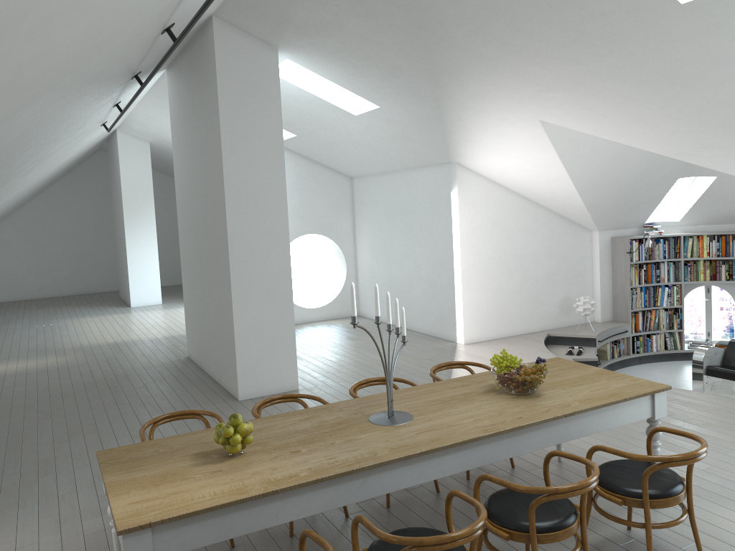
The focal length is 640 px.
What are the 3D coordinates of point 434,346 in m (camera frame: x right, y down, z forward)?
(0.97, 1.30, 9.18)

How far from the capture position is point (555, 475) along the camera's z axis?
470 centimetres

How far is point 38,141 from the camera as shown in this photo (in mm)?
6393

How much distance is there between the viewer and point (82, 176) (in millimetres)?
18040

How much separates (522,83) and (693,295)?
72.1 ft

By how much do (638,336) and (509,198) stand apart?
317 cm

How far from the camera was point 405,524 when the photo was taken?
4.09m

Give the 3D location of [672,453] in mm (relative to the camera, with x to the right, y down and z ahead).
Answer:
(2391, 1544, 4992)

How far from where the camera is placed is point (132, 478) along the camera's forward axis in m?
3.07

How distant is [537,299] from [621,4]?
5994mm

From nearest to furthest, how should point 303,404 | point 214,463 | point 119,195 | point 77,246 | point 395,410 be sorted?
point 214,463 < point 395,410 < point 303,404 < point 119,195 < point 77,246

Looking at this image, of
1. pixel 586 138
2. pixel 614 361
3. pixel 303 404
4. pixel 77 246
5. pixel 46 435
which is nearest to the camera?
pixel 303 404

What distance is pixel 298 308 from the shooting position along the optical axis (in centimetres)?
1156

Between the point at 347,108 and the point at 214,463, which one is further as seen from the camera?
the point at 347,108

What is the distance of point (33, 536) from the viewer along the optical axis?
4.19 meters

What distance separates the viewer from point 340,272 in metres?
12.2

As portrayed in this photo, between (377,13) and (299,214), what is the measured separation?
625 cm

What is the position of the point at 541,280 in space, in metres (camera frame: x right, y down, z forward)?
(2.68, 0.37, 9.81)

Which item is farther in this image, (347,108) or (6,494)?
(347,108)

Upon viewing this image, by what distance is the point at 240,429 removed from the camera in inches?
128

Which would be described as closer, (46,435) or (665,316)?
(46,435)

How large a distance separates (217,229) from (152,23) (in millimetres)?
3002

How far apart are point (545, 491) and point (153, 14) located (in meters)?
3.78
